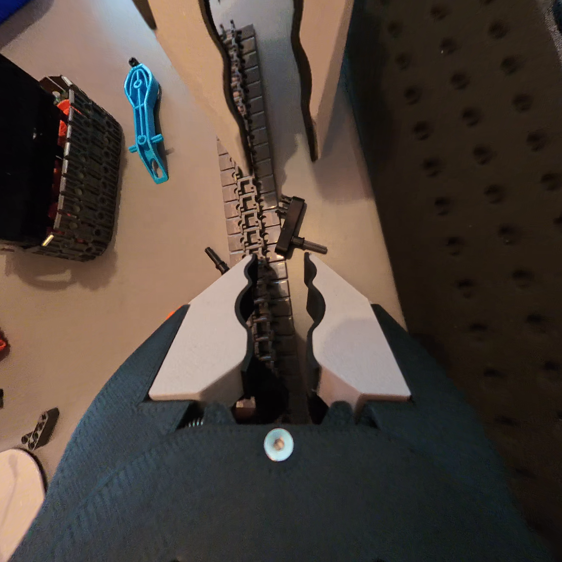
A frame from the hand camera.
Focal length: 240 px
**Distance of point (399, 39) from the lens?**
13.4 centimetres

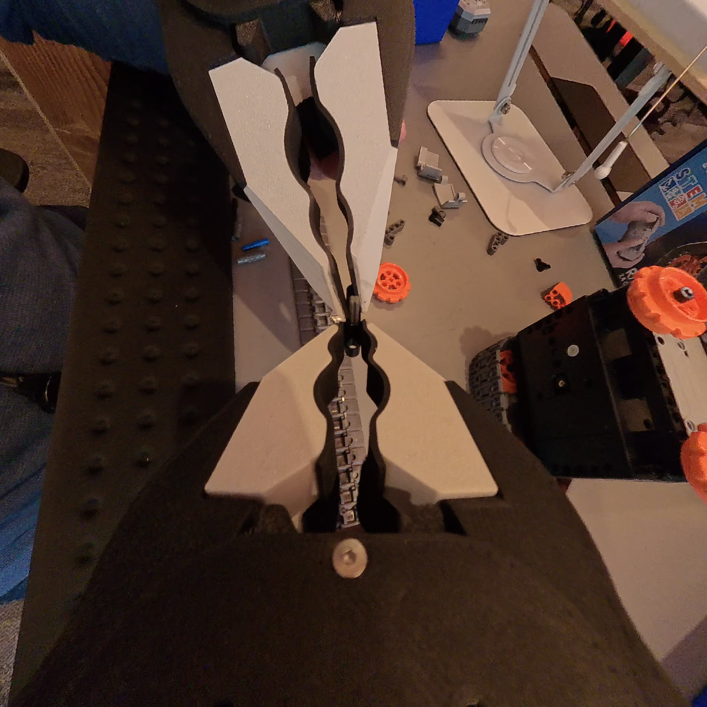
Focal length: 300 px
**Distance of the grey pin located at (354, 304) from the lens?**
12.7 centimetres

